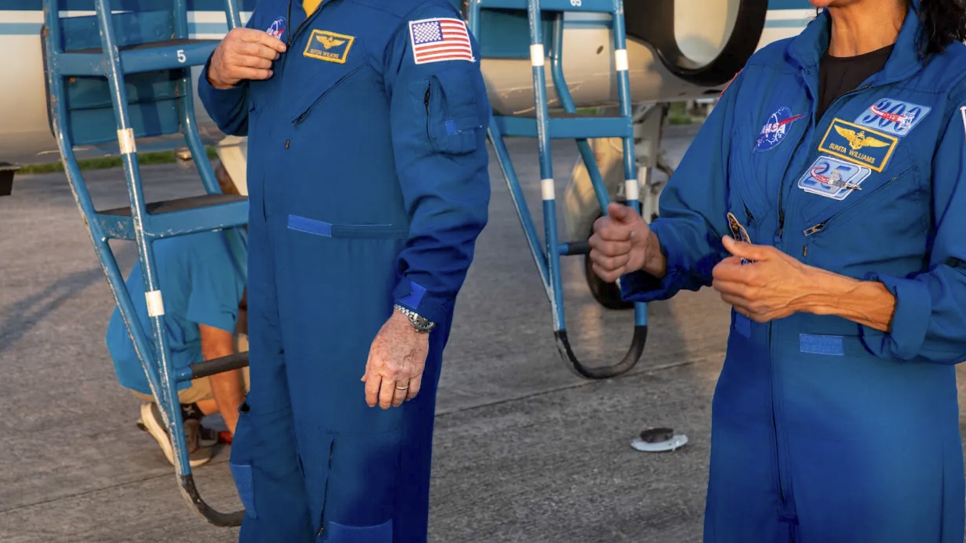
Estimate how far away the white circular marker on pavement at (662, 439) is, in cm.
493.0
